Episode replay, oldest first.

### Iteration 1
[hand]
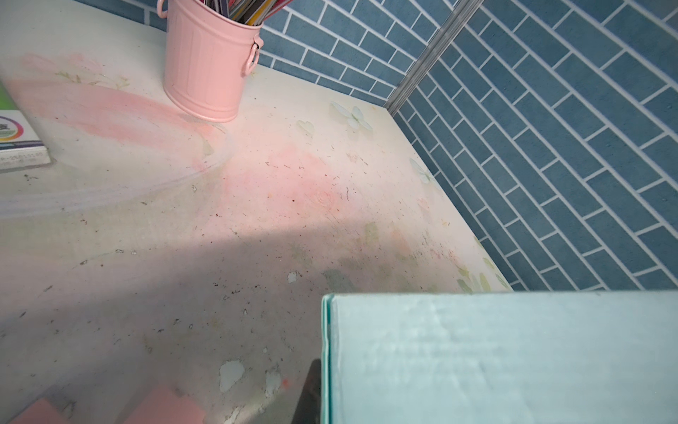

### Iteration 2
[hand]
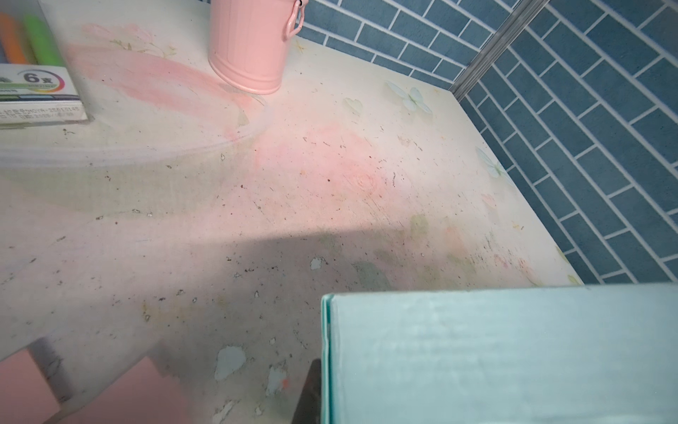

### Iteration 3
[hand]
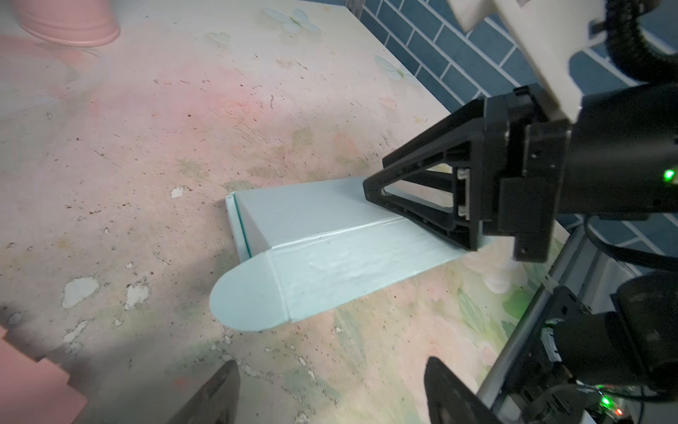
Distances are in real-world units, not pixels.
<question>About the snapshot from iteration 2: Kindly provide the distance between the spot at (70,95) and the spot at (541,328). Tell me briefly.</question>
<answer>About 319 mm.</answer>
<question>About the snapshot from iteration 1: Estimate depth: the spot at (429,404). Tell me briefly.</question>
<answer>Estimated at 60 mm.</answer>
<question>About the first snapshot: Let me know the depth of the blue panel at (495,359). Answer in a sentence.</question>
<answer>The depth is 67 mm.</answer>
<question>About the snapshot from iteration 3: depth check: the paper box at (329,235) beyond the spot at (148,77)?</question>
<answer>No</answer>
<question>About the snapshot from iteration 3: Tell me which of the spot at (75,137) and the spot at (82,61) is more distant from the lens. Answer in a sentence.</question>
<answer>The spot at (82,61) lies farther out.</answer>
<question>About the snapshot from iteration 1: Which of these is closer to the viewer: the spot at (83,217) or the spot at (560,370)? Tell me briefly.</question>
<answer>the spot at (560,370)</answer>
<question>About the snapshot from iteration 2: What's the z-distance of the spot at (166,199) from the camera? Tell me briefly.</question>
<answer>Estimated at 198 mm.</answer>
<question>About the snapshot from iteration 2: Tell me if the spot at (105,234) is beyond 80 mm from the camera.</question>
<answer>Yes</answer>
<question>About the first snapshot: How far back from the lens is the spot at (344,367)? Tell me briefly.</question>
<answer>About 67 mm from the camera.</answer>
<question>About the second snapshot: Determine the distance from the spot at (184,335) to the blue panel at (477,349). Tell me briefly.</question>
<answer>Estimated: 172 mm.</answer>
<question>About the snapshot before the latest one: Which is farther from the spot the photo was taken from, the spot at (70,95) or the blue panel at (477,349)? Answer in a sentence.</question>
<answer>The spot at (70,95), it's more distant.</answer>
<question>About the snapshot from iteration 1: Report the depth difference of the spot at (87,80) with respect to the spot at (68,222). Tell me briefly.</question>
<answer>Around 71 mm deeper.</answer>
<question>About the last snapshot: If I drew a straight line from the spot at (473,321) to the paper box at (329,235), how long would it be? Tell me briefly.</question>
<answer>Approximately 232 mm.</answer>
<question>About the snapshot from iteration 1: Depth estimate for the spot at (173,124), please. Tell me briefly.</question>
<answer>285 mm, roughly.</answer>
